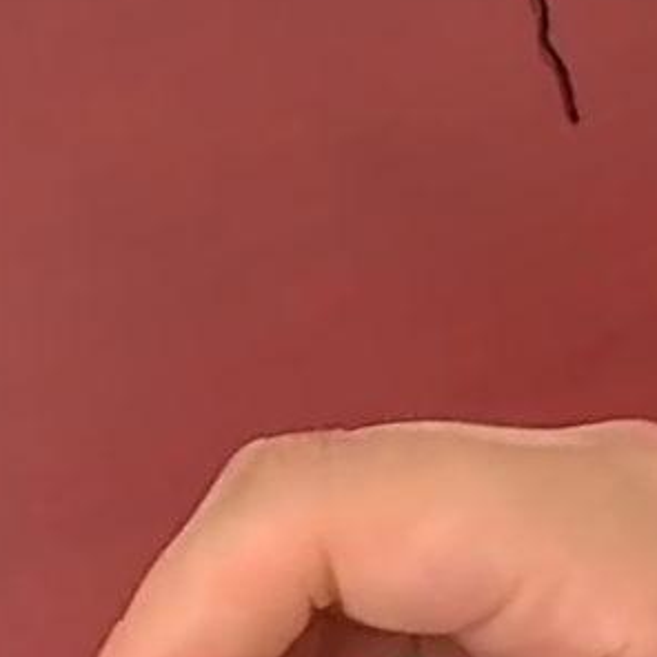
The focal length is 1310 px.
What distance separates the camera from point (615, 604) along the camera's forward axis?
133 mm

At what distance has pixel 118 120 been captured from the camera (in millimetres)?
322

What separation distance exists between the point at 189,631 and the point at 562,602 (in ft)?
0.12

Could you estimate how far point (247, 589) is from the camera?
0.14m

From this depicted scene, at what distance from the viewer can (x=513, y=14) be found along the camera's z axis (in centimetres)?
34.8

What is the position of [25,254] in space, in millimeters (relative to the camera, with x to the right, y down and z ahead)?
(-70, -17, 299)

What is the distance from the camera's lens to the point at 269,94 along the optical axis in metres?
0.33

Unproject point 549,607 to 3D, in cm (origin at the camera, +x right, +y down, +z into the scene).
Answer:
(2.2, 2.8, 13.4)

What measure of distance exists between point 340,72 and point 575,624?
22.6 centimetres

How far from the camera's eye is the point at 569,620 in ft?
0.44

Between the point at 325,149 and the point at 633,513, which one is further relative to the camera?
the point at 325,149

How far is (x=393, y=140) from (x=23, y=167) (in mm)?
91

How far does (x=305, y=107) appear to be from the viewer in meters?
0.33

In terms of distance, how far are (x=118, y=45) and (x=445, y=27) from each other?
86 mm

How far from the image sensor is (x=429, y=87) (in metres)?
0.34

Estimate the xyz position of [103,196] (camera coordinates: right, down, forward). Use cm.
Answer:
(-5.4, -3.1, 31.1)

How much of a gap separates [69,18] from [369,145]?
8.5cm

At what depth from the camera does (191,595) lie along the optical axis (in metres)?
0.14

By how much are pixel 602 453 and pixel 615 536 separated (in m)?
0.01

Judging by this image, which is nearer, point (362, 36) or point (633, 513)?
point (633, 513)
